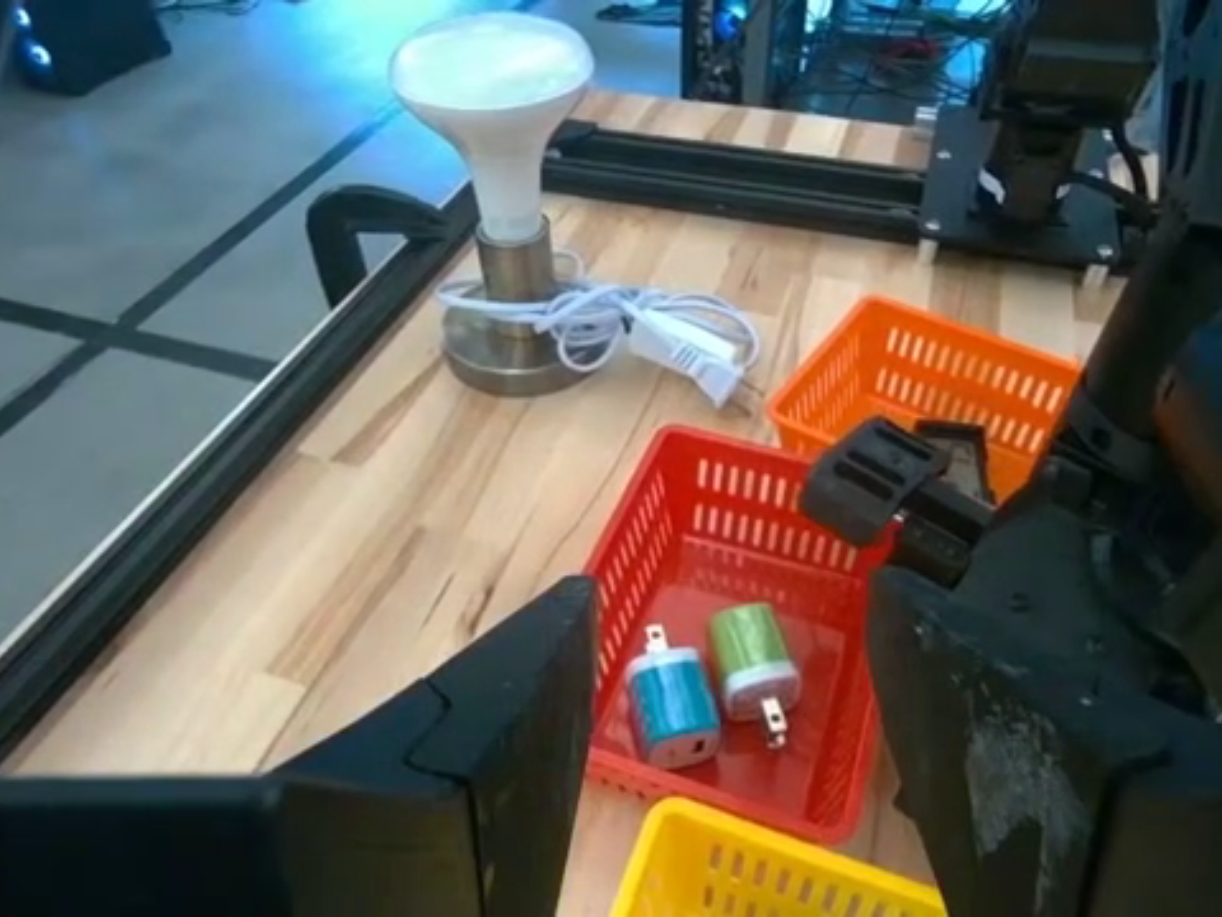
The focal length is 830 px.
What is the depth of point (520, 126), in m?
0.361
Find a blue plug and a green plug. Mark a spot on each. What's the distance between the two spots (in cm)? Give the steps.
Blue plug: pixel (670, 701), depth ≈ 29.7 cm
Green plug: pixel (752, 655), depth ≈ 30.9 cm
Offset across the image ≈ 3.3 cm
Depth offset = 30.9 − 29.7 = 1.2 cm
Distance = √(offset across the image² + depth offset²) = √(3.3² + 1.2²) = 3.5 cm
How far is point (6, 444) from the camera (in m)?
1.617
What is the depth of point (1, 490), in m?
1.536
